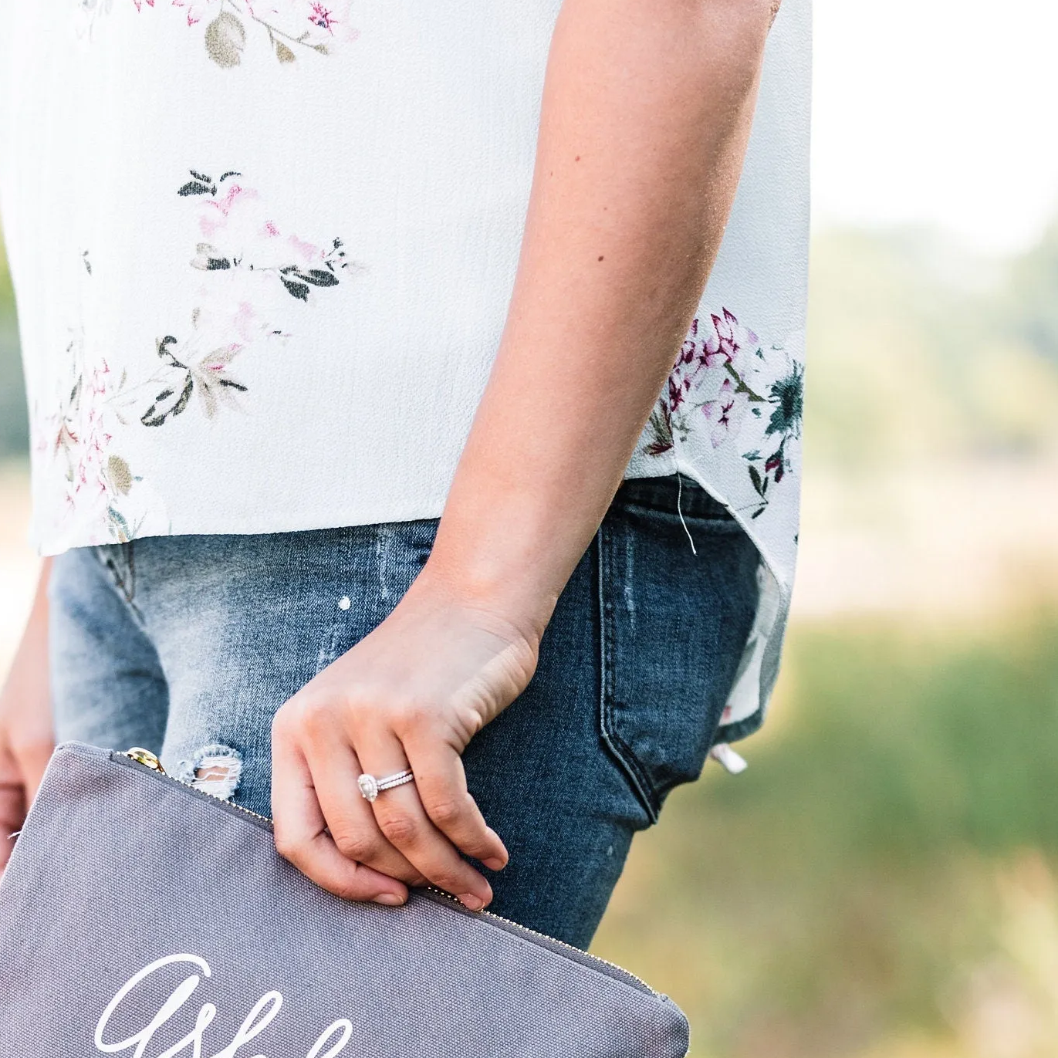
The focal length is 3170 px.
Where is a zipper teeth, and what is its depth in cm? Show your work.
Position in the image: (422, 886)
Opposite edges: (89, 752), (658, 992)
Span in the image = √((658 - 89)² + (992 - 752)²) = 618 px
Physical span ≈ 20.3 cm
Distance = focal length · physical span / span in the image = 3170 · 20.3 / 618 = 104.1 cm
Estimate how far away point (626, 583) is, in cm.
107.9
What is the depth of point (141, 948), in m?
1.03
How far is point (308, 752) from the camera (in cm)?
101.7
